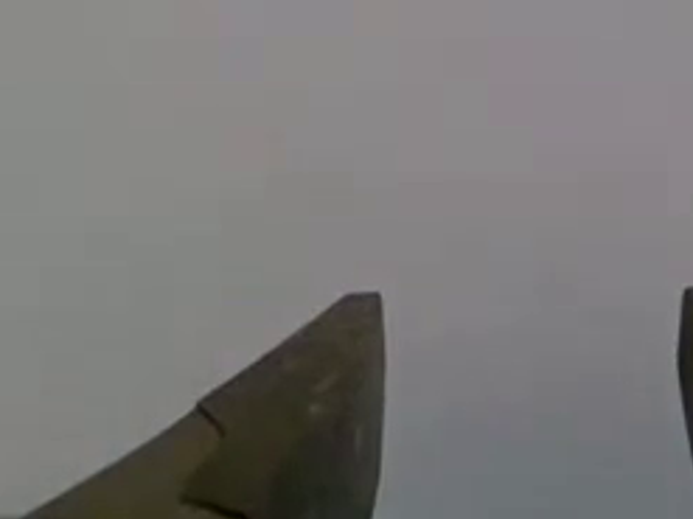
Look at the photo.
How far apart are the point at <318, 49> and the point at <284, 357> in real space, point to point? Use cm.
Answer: approx 9 cm
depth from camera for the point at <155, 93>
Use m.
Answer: Looks like 0.16 m.
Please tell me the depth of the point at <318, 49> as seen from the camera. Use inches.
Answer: It's about 6 in away.
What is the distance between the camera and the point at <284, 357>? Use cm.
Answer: Approximately 9 cm.
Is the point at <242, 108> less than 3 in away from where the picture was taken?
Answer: no
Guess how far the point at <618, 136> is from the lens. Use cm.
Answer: It's roughly 15 cm from the lens.
